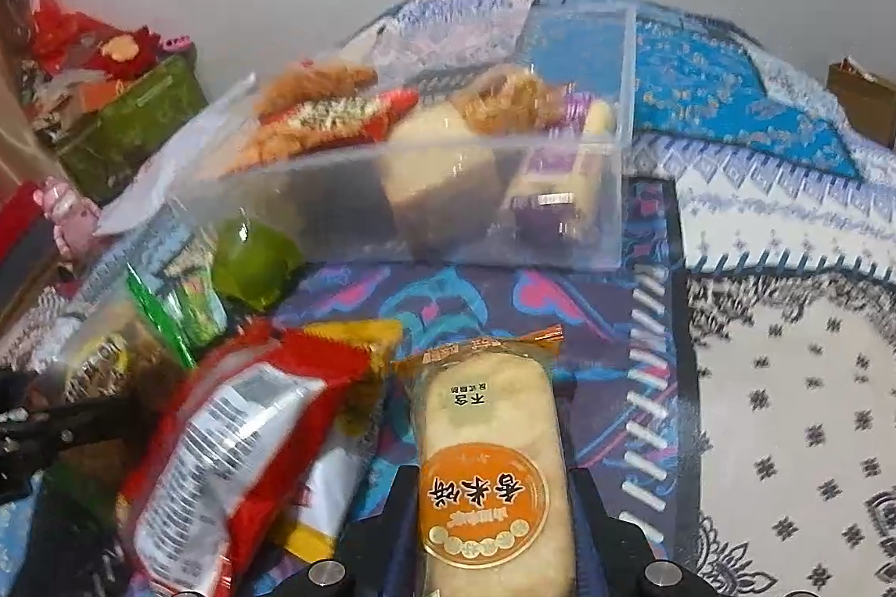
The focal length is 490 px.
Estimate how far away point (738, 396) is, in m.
0.14
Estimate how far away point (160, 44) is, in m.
1.10
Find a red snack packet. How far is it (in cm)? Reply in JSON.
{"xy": [239, 435], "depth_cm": 13.3}
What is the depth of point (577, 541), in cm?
9.4
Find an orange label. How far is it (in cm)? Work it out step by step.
Pixel: (483, 495)
Endpoints: (419, 505), (547, 505)
Size in the image = 547 - 419 = 128 px
Real size: about 2.8 cm
Depth = focal length * real size / size in the image = 490 * 2.8 / 128 = 10.7 cm
